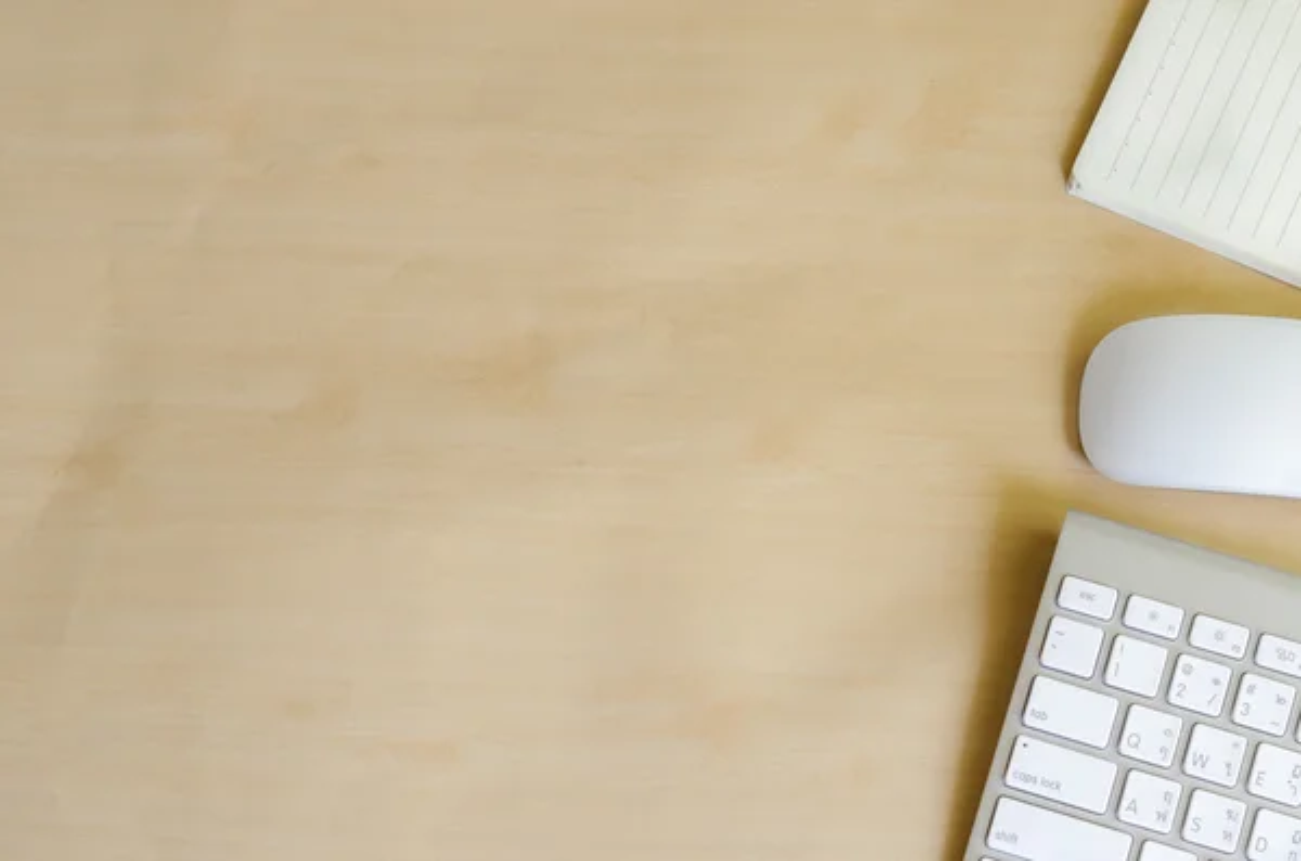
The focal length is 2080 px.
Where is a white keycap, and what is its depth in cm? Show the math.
Location: (1061, 775)
Endpoints: (1009, 760), (1111, 790)
Size in the image = √((1111 − 1009)² + (790 − 760)²) = 106 px
Actual size ≈ 2.9 cm
Depth = focal length × actual size ÷ size in the image = 2080 × 2.9 ÷ 106 = 56.9 cm
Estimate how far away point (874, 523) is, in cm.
61.0
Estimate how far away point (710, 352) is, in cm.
62.6
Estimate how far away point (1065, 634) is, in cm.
58.5
